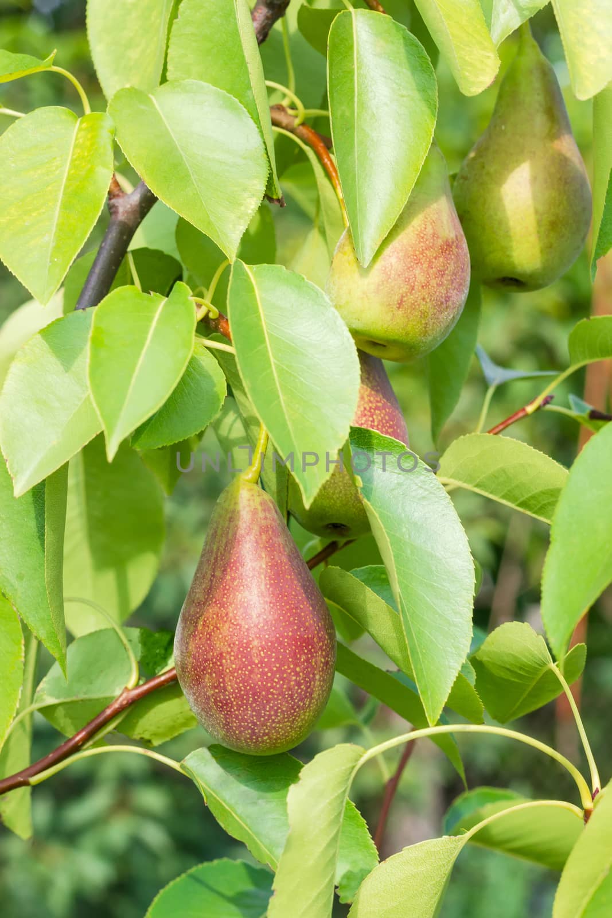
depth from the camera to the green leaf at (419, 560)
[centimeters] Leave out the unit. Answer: 45.8
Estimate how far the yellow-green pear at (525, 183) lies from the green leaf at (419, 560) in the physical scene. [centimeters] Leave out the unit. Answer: 17.7
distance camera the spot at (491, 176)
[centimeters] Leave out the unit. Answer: 56.5
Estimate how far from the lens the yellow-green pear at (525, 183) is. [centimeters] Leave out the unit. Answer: 55.8
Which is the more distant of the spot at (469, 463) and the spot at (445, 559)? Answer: spot at (469, 463)
